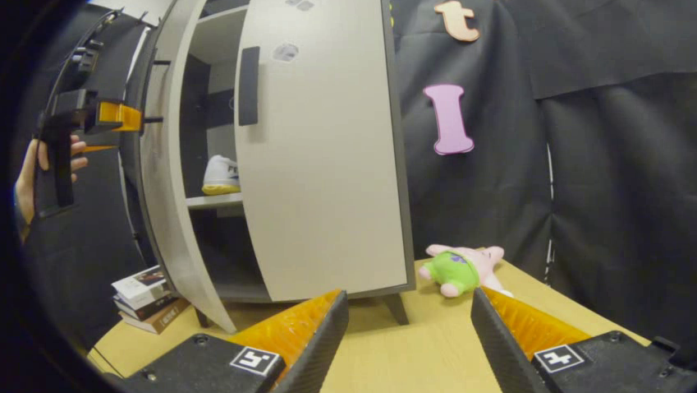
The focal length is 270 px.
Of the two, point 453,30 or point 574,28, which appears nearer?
point 574,28

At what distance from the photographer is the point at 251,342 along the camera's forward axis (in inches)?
3.58

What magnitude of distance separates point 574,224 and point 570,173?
25.4cm

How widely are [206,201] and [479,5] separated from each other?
56.44 inches

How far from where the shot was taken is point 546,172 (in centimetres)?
89.2

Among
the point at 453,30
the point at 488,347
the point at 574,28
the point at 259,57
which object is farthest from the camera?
the point at 453,30

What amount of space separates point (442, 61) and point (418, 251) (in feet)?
2.846

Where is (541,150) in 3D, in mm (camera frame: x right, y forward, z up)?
(806, 880, 227)

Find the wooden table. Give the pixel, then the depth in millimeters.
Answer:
[408, 383], 305 millimeters

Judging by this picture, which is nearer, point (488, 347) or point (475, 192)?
point (488, 347)

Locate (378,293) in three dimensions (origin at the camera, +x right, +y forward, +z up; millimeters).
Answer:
(50, 461, -205)

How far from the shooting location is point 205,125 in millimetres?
672

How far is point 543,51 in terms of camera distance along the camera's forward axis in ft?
2.338

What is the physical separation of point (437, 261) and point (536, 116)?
2.769 feet

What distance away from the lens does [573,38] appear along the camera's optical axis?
533mm

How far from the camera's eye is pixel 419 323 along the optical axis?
0.469m

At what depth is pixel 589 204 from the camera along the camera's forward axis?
69.7 centimetres

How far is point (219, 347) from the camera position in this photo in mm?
76
